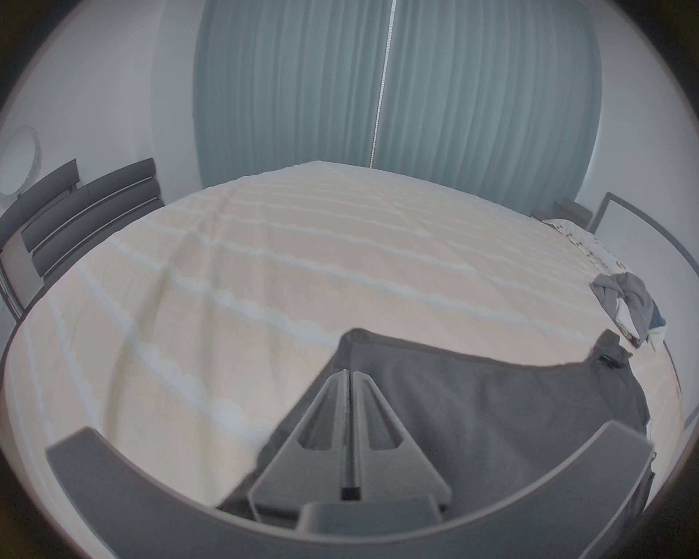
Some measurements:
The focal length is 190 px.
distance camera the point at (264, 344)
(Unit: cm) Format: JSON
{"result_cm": 12.1}
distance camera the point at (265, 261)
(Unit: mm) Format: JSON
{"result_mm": 193}
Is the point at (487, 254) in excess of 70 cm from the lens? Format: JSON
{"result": false}
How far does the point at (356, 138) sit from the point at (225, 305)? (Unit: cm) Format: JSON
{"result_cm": 133.6}
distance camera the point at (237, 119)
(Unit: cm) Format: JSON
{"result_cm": 107.4}
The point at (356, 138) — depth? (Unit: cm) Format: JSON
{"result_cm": 106.7}
